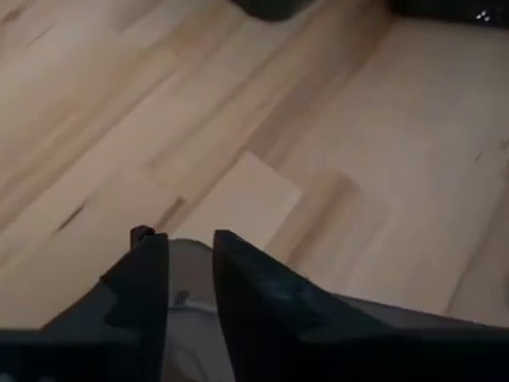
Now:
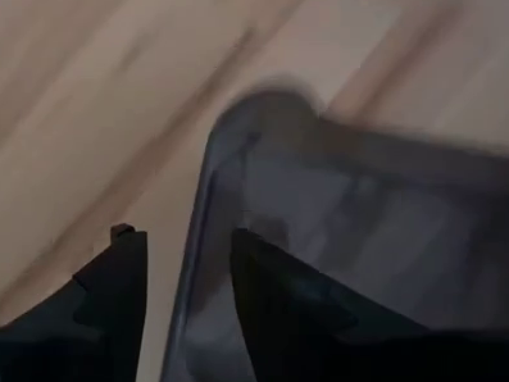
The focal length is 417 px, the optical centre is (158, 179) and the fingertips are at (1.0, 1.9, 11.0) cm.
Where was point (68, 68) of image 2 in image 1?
[11, 224]
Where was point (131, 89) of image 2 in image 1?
[70, 243]
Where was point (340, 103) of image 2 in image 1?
[272, 250]
